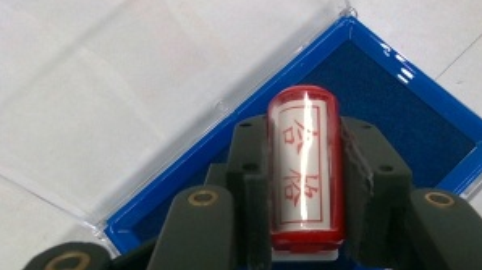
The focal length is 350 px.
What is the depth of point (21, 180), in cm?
15.9
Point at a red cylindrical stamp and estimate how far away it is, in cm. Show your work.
Position in the image: (304, 168)
Edge pixels: (303, 86), (308, 252)
Size in the image = √((308 - 303)² + (252 - 86)²) = 166 px
True size ≈ 4.9 cm
Distance = focal length · true size / size in the image = 350 · 4.9 / 166 = 10.3 cm
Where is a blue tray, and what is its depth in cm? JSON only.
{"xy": [448, 144], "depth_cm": 13.0}
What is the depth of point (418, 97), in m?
0.136
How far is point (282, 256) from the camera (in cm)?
10.5
